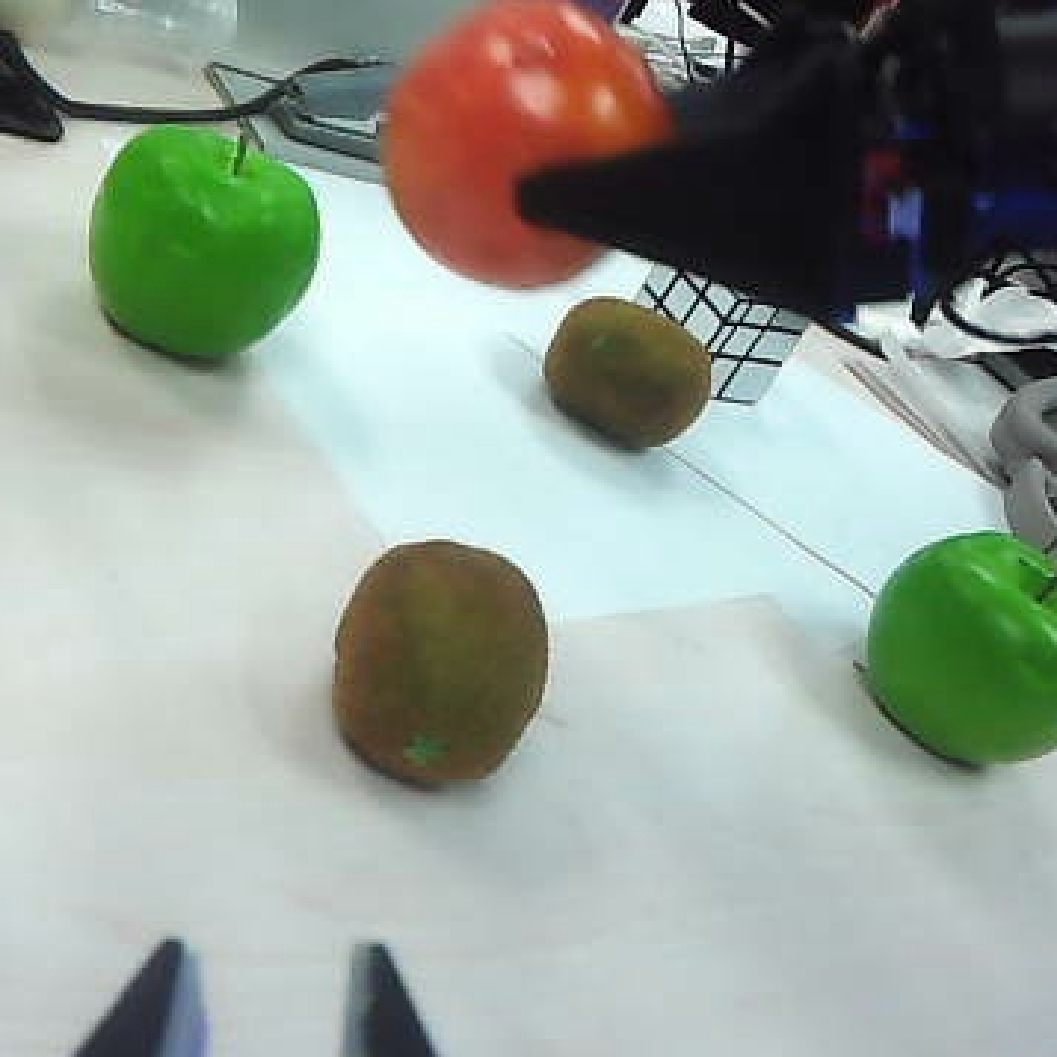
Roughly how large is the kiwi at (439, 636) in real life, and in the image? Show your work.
Real size ≈ 6.5 cm
Endpoints: (439, 540), (439, 783)
Size in pixels = 783 − 540 = 243 px
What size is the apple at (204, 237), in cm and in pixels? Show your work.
Real size ≈ 7.8 cm
Endpoints: (172, 354), (231, 140)
Size in pixels = √((231 − 172)² + (354 − 140)²) = 222 px
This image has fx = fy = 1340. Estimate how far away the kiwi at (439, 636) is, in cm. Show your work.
Distance from the camera = focal length × real size / size in pixels = 1340 × 6.5 / 243 = 35.8 cm
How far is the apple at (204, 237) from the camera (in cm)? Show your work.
Distance from the camera = focal length × real size / size in pixels = 1340 × 7.8 / 222 = 47.1 cm
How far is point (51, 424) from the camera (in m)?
0.417
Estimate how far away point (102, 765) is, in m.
0.321
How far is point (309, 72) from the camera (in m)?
0.740
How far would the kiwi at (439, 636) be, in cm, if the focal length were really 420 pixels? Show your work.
Distance from the camera = focal length × real size / size in pixels = 420 × 6.5 / 243 = 11.2 cm
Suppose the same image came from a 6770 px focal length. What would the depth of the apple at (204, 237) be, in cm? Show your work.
Distance from the camera = focal length × real size / size in pixels = 6770 × 7.8 / 222 = 237.9 cm
